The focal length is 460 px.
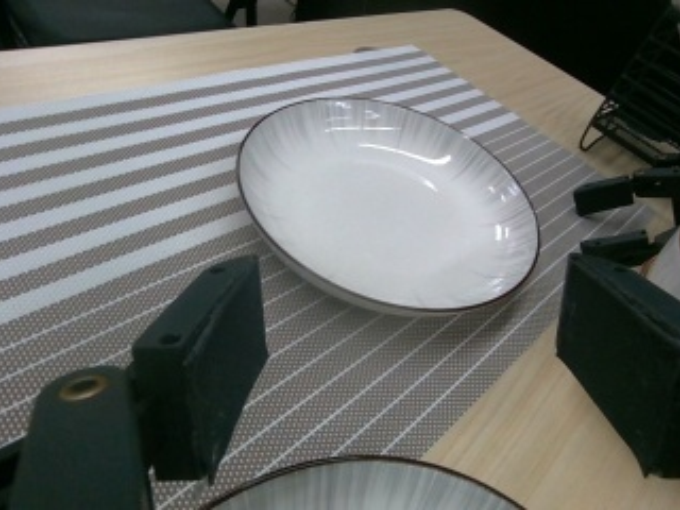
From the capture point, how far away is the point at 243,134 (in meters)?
0.321

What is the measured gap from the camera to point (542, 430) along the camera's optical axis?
0.712 feet

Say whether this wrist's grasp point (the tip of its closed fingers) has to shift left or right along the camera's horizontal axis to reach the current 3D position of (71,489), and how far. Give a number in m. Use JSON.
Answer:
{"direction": "left", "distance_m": 0.045}

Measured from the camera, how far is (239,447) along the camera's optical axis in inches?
7.27

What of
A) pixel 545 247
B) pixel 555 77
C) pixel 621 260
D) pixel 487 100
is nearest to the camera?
pixel 621 260

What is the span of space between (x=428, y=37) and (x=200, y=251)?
16.36 inches

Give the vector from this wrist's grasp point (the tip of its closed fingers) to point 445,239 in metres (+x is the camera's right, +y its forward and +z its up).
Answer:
(0.050, 0.175, 0.017)

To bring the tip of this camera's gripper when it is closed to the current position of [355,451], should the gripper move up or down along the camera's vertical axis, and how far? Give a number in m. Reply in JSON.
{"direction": "down", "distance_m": 0.075}

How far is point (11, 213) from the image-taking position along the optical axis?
23.6cm

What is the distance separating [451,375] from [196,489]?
125 mm

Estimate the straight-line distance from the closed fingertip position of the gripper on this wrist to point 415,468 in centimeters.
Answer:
7.6

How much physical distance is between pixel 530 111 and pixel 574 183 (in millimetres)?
114

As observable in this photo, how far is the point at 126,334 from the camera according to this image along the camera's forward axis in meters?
0.206

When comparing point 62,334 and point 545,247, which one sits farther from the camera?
point 545,247

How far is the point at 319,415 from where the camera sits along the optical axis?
0.656 feet

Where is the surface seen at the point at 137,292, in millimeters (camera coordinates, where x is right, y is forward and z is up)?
(-95, 222, -17)

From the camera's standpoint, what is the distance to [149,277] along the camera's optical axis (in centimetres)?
22.9

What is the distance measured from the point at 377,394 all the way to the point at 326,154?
0.168 metres

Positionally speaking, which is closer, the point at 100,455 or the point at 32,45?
the point at 100,455

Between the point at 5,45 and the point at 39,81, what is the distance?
0.594m

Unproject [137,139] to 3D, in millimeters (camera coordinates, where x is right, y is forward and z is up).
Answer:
(-126, 294, 72)

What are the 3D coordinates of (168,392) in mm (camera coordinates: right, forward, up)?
(-24, 68, -20)

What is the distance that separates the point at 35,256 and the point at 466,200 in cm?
24.8

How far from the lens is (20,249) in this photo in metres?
0.224

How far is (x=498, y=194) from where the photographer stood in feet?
0.997

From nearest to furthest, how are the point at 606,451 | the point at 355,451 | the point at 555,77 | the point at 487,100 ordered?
the point at 355,451 < the point at 606,451 < the point at 487,100 < the point at 555,77
